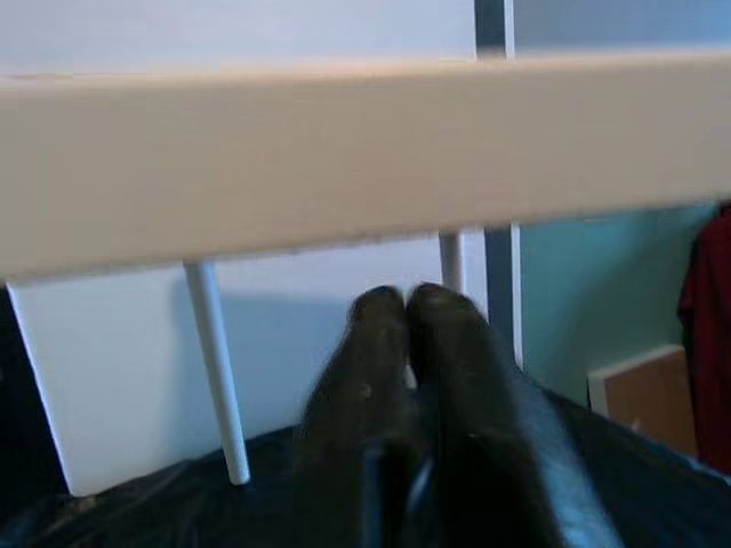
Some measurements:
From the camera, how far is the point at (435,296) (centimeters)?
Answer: I'd estimate 9.8 centimeters.
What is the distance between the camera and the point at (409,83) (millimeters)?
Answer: It's 86 millimeters away.
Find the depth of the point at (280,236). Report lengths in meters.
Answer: Roughly 0.091 meters from the viewpoint.
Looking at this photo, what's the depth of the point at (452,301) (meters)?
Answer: Around 0.096 meters.
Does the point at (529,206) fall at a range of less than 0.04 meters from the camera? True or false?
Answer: False.
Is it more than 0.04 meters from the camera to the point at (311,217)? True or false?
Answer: True.
